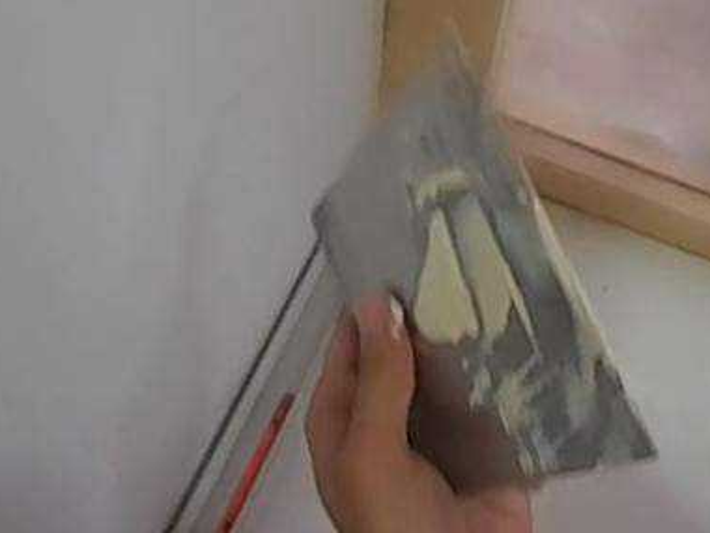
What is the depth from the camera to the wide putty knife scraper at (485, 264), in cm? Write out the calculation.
Opposite edges: (444, 41), (636, 462)
Physical span across the line of sight ≈ 14.8 cm
Apparent span = √((636 - 444)² + (462 - 41)²) = 463 px
Focal length ≈ 1060 px
Distance = focal length × physical span / apparent span = 1060 × 14.8 / 463 = 33.9 cm
